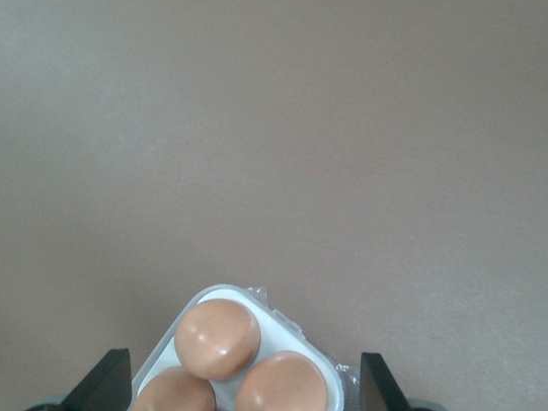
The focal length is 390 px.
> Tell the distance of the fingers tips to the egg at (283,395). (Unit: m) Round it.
0.03 m
